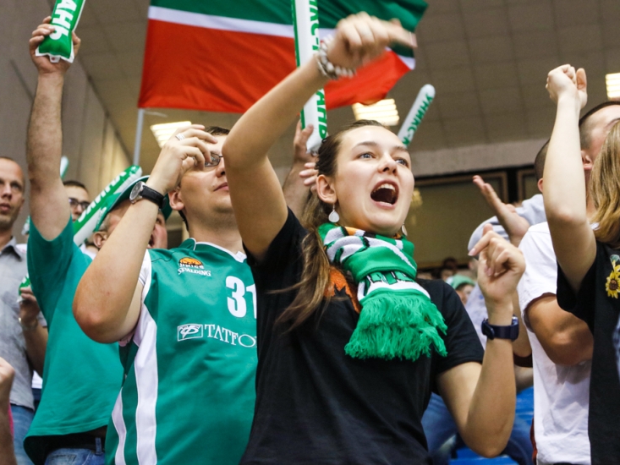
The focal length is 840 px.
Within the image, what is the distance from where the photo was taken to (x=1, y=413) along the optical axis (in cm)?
204

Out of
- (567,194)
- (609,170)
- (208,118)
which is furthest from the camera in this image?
(208,118)

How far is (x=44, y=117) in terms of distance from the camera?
8.06 ft

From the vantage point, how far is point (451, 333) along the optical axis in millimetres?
1878

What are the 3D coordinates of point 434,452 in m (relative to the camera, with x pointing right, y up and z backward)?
(0.48, -0.86, -3.26)

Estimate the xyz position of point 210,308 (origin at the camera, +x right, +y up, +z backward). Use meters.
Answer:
(-0.24, -0.18, -2.04)

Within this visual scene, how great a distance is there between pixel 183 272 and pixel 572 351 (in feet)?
3.16

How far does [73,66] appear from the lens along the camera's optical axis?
8062 millimetres

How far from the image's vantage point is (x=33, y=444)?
7.95ft

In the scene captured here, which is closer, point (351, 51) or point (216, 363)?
point (351, 51)

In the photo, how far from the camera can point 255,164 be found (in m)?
1.62

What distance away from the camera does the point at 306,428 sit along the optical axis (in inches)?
62.4

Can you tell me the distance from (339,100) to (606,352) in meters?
3.08

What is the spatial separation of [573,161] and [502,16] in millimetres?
6359

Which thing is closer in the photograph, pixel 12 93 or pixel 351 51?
pixel 351 51

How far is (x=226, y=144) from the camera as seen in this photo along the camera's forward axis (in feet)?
5.38

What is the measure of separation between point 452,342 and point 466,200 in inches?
330

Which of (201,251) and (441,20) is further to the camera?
(441,20)

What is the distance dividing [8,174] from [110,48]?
4.76 meters

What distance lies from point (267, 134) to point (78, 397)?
119 centimetres

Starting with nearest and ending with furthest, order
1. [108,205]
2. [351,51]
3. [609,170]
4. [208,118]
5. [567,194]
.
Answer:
[351,51] → [567,194] → [609,170] → [108,205] → [208,118]

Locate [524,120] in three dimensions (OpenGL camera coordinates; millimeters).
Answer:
(2441, 1273, -9524)

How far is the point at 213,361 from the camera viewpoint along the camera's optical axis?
6.44 feet
